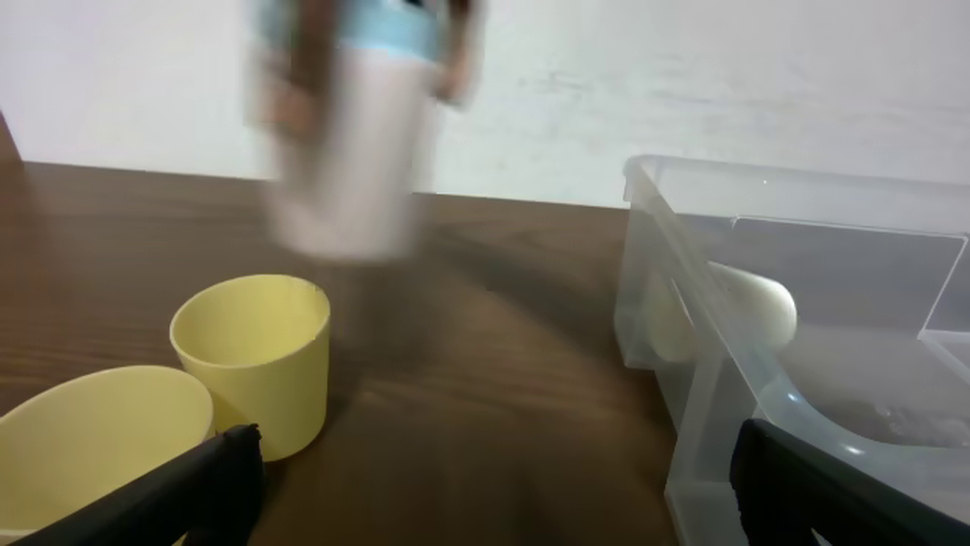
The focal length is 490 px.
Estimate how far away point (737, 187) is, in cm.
36.2
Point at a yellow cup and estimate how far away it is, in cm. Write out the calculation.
Pixel: (250, 326)
Opposite edges: (230, 281), (310, 441)
Span in the image = sqrt((310 - 230)**2 + (441 - 281)**2) = 179 px
Actual span ~ 10.6 cm
Depth = focal length * actual span / span in the image = 490 * 10.6 / 179 = 29.0 cm
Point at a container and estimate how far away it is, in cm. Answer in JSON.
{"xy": [851, 372], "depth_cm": 37.4}
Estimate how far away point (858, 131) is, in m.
0.553
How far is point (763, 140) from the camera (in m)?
0.559
